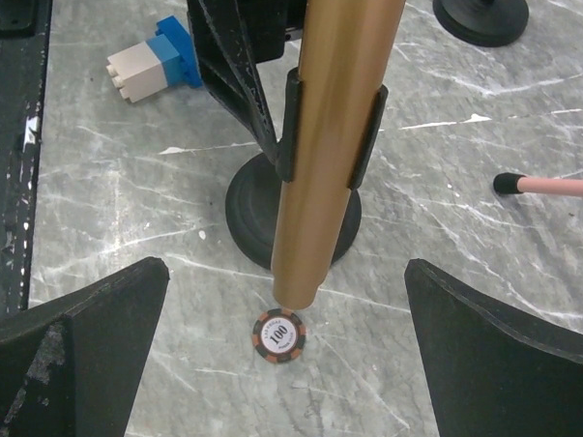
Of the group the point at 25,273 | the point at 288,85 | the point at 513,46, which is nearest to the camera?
the point at 288,85

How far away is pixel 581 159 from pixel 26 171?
1.705 feet

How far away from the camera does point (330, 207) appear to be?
191mm

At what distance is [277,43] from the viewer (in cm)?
27.3

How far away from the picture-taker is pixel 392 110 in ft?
1.372

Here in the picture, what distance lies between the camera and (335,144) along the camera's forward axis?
0.168 meters

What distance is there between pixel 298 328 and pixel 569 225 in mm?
268

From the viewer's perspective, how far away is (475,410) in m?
0.091

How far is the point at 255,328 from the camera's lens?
0.319m

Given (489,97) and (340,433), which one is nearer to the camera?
(340,433)

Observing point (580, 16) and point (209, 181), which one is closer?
point (209, 181)

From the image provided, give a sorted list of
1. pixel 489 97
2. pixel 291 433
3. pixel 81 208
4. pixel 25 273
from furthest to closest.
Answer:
1. pixel 489 97
2. pixel 81 208
3. pixel 25 273
4. pixel 291 433

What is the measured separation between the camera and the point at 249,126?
0.261 meters

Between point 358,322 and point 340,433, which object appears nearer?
point 340,433

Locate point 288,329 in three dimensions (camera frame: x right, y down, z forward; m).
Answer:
(-0.002, 0.084, 0.320)

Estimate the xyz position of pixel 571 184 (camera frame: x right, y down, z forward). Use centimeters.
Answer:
(21.6, -2.6, 31.7)

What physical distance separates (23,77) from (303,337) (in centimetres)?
35.7

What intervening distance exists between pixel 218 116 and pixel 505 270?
0.962 feet

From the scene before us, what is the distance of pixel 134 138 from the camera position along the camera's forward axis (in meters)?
0.384

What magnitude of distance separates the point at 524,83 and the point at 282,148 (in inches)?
15.25

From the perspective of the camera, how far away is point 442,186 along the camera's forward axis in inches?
15.15

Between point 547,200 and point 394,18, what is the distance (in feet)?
1.057

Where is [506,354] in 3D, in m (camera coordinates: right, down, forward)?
(0.040, 0.025, 0.078)
